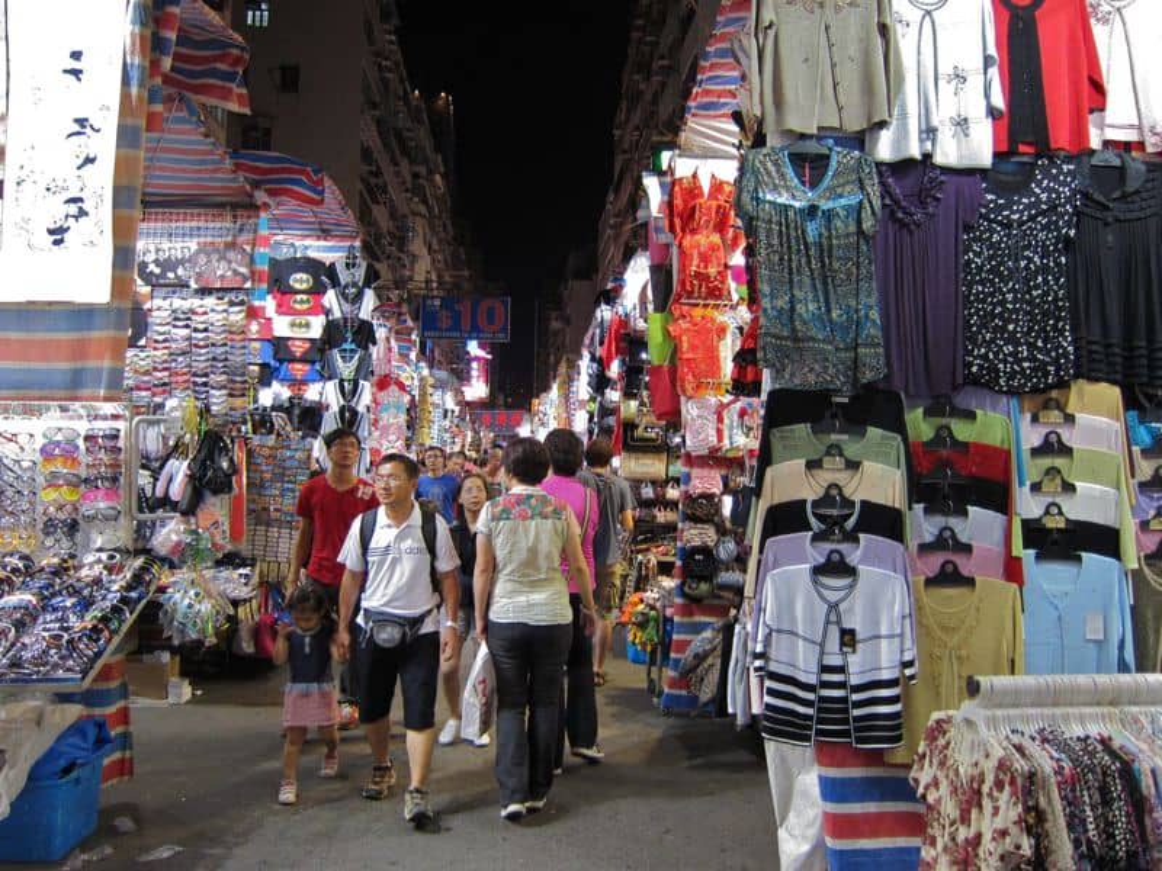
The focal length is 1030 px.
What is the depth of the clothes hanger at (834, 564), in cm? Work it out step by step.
Opposite edges: (811, 569), (856, 569)
Physical size ≈ 16.5 cm
Size in the image = 856 − 811 = 45 px
Depth = focal length × physical size / size in the image = 1030 × 16.5 / 45 = 377.7 cm
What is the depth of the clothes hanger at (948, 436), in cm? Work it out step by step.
Opposite edges: (922, 444), (969, 444)
Physical size ≈ 18.2 cm
Size in the image = 969 − 922 = 47 px
Depth = focal length × physical size / size in the image = 1030 × 18.2 / 47 = 398.9 cm
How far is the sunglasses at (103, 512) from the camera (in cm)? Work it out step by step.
Opposite edges: (81, 511), (121, 511)
Physical size ≈ 19.0 cm
Size in the image = 121 − 81 = 40 px
Depth = focal length × physical size / size in the image = 1030 × 19.0 / 40 = 489.2 cm
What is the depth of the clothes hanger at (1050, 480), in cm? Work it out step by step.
Opposite edges: (1030, 485), (1075, 485)
Physical size ≈ 17.4 cm
Size in the image = 1075 − 1030 = 45 px
Depth = focal length × physical size / size in the image = 1030 × 17.4 / 45 = 398.3 cm
